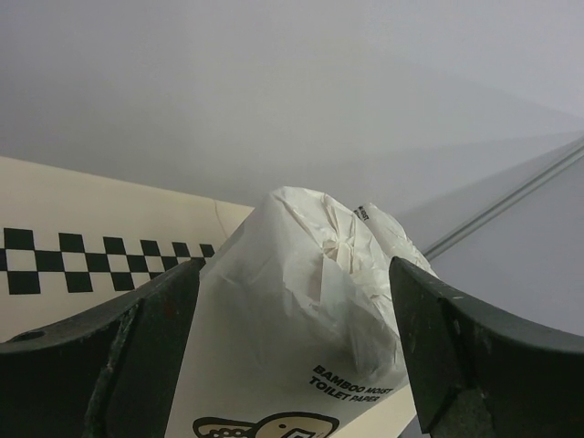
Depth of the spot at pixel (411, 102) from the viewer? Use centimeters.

51.3 centimeters

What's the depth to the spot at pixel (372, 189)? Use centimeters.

65.9 centimeters

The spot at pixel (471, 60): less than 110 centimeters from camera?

yes

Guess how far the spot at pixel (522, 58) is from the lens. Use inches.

20.8 inches

